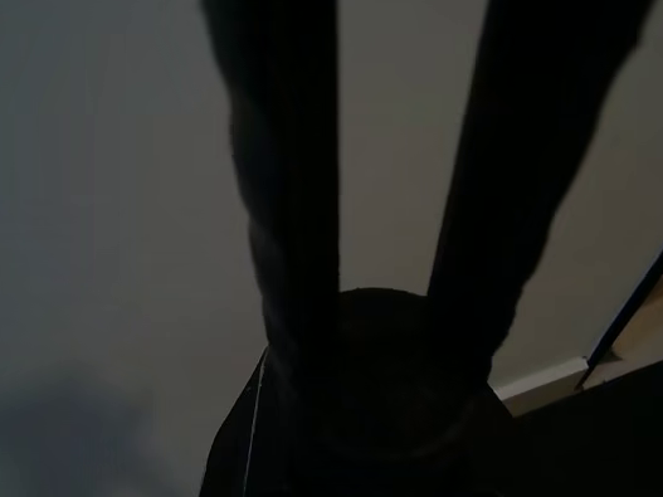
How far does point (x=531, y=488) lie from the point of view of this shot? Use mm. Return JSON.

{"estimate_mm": 67}

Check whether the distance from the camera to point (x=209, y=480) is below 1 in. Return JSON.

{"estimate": false}

